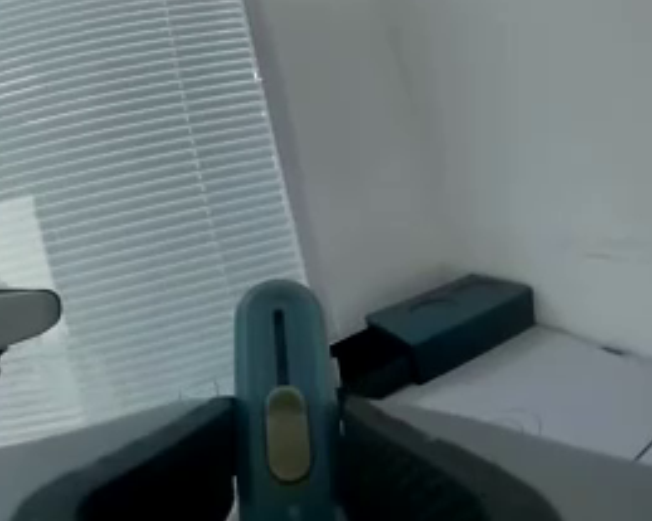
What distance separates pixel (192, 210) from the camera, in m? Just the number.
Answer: 0.665
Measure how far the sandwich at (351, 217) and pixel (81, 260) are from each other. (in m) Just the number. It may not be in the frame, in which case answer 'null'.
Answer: null
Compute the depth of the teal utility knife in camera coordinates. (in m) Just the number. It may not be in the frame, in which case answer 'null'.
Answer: 0.102
